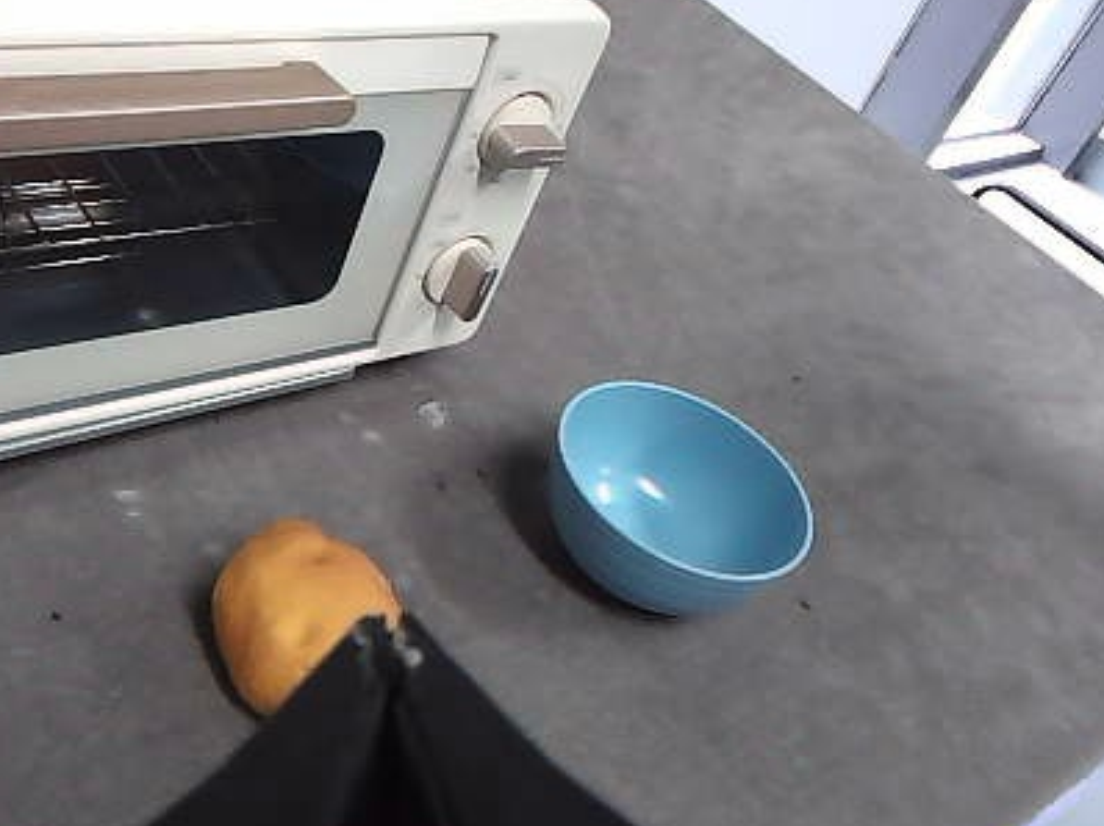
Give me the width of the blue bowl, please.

113 mm

